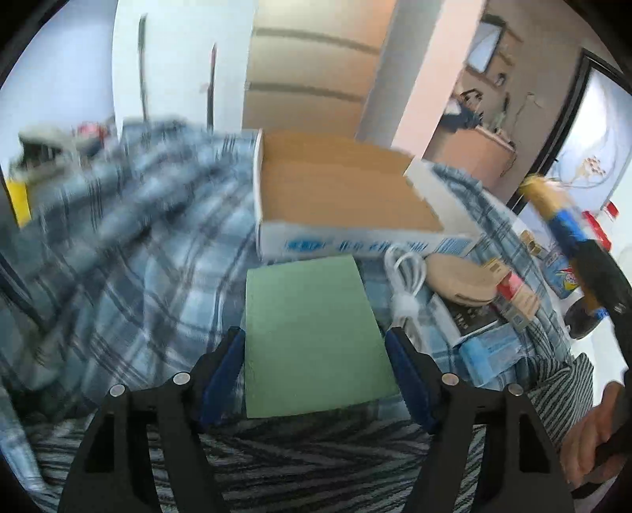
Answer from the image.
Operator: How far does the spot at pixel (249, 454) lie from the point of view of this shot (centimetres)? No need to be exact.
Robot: Roughly 9 centimetres
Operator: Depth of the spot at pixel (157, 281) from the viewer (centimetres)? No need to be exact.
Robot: Roughly 15 centimetres
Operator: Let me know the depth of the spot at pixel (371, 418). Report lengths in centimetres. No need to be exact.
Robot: Roughly 12 centimetres
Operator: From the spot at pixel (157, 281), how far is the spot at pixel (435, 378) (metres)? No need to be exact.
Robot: Roughly 0.18 metres
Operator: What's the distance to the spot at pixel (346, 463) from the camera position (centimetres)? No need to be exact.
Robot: Roughly 9 centimetres
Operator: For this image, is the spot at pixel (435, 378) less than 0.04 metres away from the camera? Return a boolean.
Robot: False
